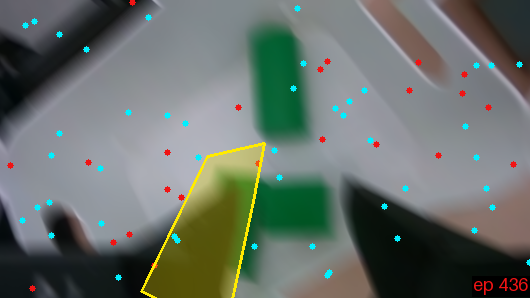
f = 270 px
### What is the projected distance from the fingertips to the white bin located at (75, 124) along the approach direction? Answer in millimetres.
41 mm

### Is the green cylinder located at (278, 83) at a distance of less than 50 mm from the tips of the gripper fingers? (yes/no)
no

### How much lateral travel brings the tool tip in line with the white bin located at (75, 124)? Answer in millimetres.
left by 112 mm

